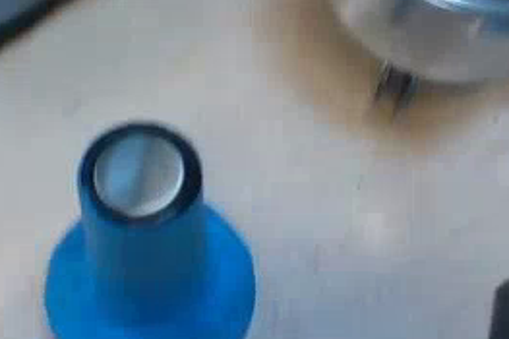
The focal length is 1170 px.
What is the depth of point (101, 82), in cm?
32.4
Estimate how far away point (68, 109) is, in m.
0.320
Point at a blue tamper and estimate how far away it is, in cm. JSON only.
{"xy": [151, 287], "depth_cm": 24.9}
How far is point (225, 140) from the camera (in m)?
0.313
